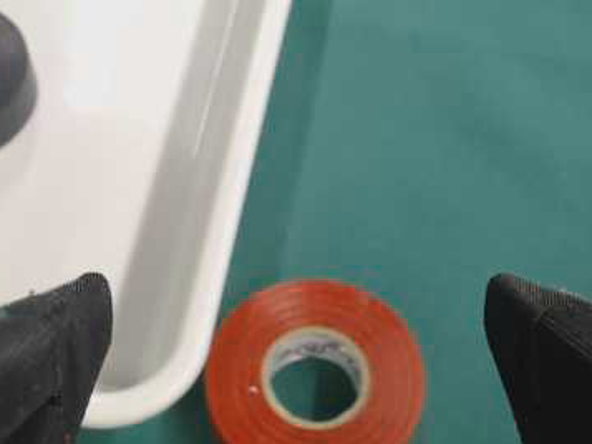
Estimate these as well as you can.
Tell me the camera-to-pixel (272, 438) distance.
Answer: 0.340 m
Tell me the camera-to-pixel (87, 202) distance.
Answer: 0.405 m
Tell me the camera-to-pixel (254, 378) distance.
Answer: 0.351 m
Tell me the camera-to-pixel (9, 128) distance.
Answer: 0.411 m
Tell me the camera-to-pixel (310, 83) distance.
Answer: 0.439 m
